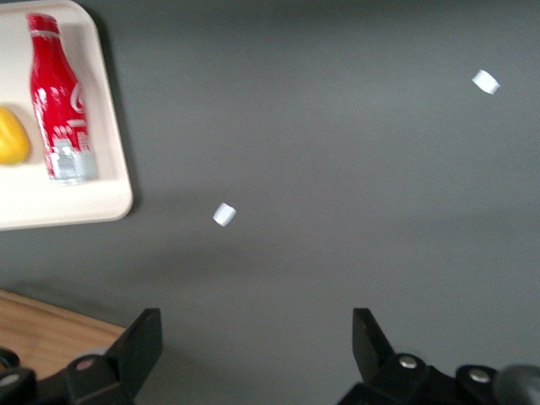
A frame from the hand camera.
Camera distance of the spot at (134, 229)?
It's 46cm away.
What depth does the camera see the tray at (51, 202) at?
Around 45cm.
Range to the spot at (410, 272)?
It's 47cm away.
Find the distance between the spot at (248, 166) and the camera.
The camera is 43cm from the spot at (248, 166).
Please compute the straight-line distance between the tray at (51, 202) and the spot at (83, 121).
Around 13cm.
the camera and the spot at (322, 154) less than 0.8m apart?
yep
